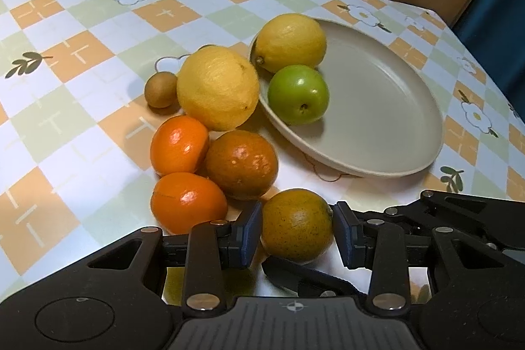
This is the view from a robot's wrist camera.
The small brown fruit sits 21 centimetres from the camera.
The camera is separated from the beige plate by 30 centimetres.
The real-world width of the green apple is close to 5 centimetres.
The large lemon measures 6 centimetres across.
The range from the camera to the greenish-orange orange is 15 centimetres.
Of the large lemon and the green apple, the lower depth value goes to the large lemon.
